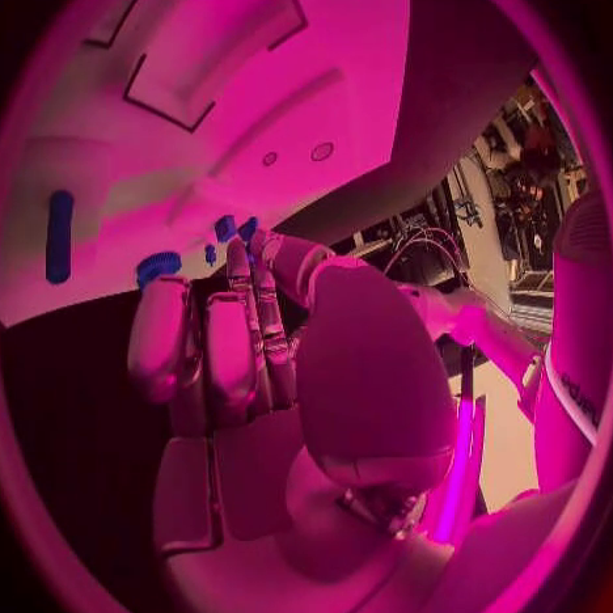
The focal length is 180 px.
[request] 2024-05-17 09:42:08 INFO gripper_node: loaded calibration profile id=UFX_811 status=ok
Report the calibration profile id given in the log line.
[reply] UFX_811
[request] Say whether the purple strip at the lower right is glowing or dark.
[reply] The purple strip is glowing.
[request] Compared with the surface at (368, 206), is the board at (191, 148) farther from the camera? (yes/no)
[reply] no
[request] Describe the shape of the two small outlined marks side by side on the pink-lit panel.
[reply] Round to oval
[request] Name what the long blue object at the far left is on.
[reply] The pink-lit panel
